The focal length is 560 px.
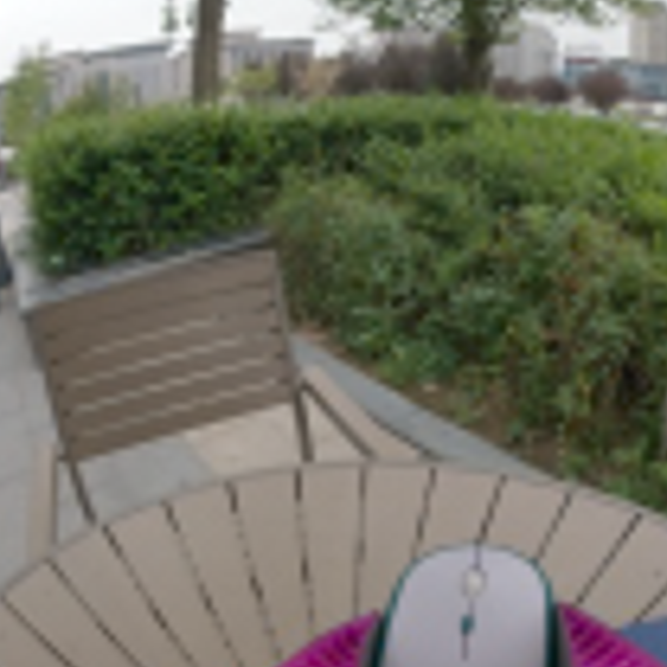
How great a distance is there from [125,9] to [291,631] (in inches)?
216.97

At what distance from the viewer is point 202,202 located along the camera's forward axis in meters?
3.22

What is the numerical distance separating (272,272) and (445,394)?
1256 millimetres

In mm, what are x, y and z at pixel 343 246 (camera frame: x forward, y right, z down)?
(2445, 32, -379)

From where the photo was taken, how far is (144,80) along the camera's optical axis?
4.65 metres

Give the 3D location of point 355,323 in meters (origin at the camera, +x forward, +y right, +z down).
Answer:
(2.424, 0.093, -0.043)

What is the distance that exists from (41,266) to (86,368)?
2534 mm

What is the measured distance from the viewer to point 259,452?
1.80 metres

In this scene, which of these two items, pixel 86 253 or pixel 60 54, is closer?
pixel 86 253

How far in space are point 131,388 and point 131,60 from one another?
4.75 m

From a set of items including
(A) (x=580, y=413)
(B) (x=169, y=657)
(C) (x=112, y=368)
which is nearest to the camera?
(B) (x=169, y=657)

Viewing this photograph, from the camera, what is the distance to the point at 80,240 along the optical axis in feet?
9.55

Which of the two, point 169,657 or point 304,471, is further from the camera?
point 304,471

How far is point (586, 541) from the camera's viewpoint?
424 millimetres

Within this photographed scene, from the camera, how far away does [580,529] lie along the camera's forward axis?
0.44 metres

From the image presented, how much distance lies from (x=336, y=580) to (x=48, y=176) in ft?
9.77

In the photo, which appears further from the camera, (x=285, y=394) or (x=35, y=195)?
(x=35, y=195)

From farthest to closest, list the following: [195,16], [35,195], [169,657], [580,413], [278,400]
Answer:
[195,16] → [35,195] → [580,413] → [278,400] → [169,657]

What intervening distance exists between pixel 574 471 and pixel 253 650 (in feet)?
4.84

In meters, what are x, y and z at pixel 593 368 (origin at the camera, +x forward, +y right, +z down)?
(1.576, 0.783, 0.097)

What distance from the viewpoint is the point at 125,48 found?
446.6cm

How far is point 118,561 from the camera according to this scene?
1.504 ft

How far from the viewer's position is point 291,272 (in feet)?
9.27
